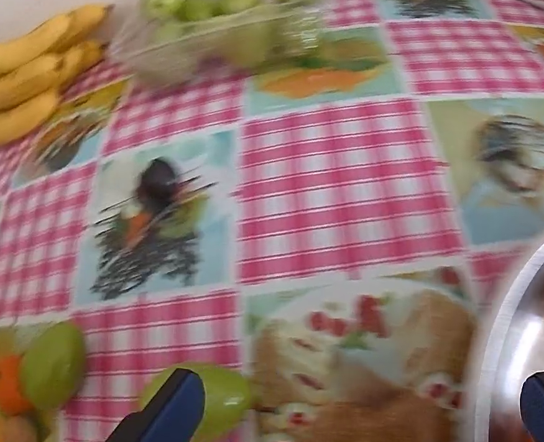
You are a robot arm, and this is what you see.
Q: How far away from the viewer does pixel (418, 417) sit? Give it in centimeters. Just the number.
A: 14.9
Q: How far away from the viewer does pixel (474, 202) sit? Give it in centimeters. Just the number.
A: 19.9
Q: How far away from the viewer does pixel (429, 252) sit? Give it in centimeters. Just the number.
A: 19.0
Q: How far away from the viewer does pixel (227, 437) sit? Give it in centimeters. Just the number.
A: 16.6
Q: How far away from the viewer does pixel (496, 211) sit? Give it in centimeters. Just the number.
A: 19.3
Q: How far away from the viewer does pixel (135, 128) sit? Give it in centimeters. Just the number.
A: 30.2
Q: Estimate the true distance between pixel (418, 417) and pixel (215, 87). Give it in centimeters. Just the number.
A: 27.9
